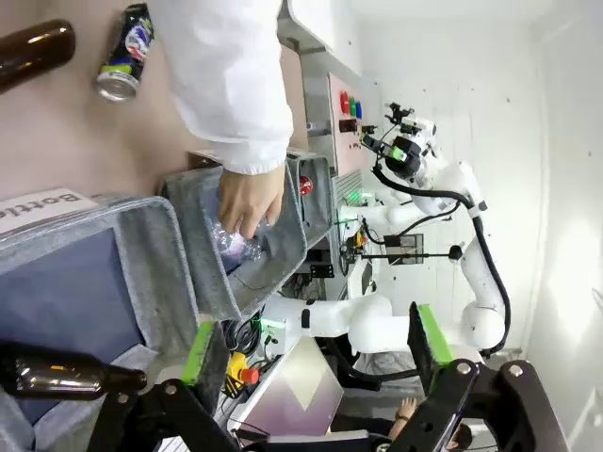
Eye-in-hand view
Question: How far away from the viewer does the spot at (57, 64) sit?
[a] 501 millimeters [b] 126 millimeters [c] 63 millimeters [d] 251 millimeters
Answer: [d]

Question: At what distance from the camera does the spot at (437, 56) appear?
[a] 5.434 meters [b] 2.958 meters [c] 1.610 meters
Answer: [b]

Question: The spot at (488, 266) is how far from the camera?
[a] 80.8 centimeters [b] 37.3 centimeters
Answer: [a]

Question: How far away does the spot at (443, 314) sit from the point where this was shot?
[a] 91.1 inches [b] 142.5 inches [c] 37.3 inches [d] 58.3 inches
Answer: [b]

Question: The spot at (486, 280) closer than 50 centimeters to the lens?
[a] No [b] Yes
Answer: [a]

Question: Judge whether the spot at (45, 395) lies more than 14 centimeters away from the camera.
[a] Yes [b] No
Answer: [a]

